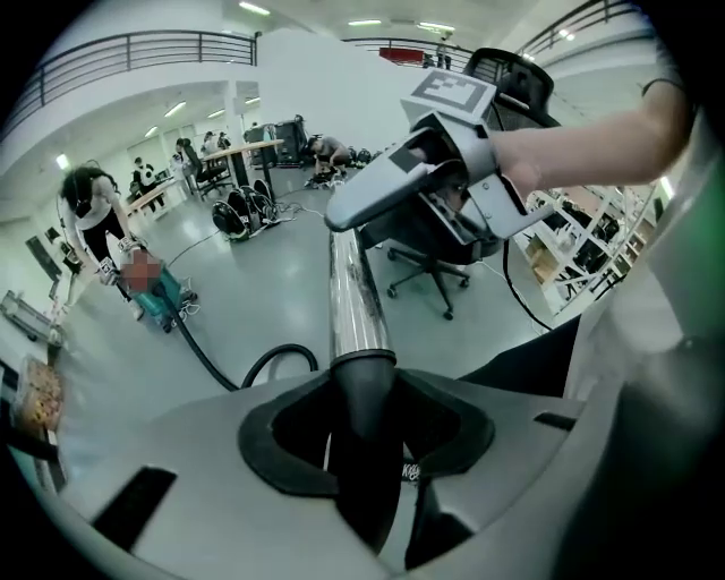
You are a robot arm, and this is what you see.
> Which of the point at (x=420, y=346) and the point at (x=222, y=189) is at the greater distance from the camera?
the point at (x=222, y=189)
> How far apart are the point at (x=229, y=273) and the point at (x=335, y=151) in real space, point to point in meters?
around 2.50 metres
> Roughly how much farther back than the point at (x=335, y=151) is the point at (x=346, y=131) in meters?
around 0.64 metres
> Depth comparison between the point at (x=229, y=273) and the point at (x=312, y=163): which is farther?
the point at (x=312, y=163)
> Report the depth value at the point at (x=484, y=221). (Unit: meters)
around 0.12 metres
